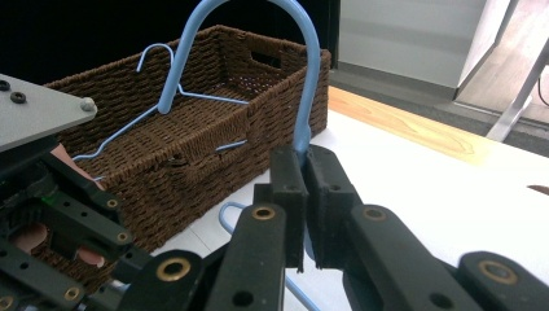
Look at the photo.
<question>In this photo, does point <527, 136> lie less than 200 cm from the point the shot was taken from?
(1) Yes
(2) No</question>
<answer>1</answer>
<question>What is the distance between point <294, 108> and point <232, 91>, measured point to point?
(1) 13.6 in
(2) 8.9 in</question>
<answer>2</answer>
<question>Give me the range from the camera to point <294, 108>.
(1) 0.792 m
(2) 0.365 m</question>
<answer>2</answer>
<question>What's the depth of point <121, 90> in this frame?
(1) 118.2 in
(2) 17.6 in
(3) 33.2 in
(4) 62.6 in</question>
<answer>2</answer>
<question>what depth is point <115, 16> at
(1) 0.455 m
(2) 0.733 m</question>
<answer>2</answer>
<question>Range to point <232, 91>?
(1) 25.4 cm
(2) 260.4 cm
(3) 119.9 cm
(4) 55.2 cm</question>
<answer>4</answer>
